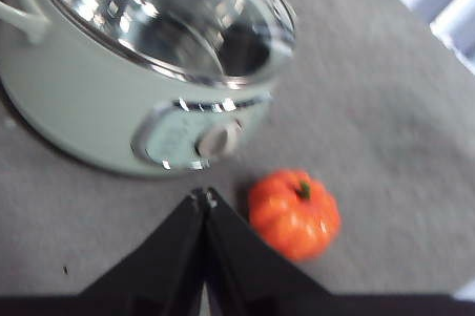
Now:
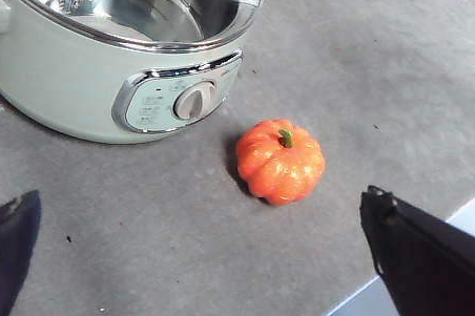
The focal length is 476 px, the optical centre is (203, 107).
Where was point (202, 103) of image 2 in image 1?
[226, 143]
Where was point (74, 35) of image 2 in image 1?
[108, 53]
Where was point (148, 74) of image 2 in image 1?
[176, 104]
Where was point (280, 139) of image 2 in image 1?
[298, 191]
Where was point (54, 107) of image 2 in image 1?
[71, 127]
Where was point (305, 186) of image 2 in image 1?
[319, 244]
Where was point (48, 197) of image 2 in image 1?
[49, 223]
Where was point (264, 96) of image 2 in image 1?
[278, 147]
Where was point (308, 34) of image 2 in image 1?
[324, 92]
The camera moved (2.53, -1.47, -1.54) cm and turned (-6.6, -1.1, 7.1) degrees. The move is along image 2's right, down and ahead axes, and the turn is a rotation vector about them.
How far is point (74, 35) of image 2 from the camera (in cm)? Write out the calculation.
Match in image 1: (108, 53)
Lens distortion: small
Corrected for the turn = (108, 53) rotated by (6.6, 1.1, -7.1) degrees = (106, 9)
Parallax in x = 106 - 74 = 32 px
Pixels from centre = 106 - 203 = -97 px
Depth = (focal length * move right - pixels from centre * move ahead) / parallax = (476 * 2.53 - (-97) * (-1.54)) / 32 = (1204.28 - 149.38) / 32 = 1054.9 / 32 = 33.0 cm
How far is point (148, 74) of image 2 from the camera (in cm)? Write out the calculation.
Match in image 1: (176, 104)
Lens distortion: small
Corrected for the turn = (176, 104) rotated by (6.6, 1.1, -7.1) degrees = (181, 52)
Parallax in x = 181 - 148 = 33 px
Pixels from centre = 181 - 203 = -22 px
Depth = (focal length * move right - pixels from centre * move ahead) / parallax = (476 * 2.53 - (-22) * (-1.54)) / 33 = (1204.28 - 33.88) / 33 = 1170.4 / 33 = 35.5 cm
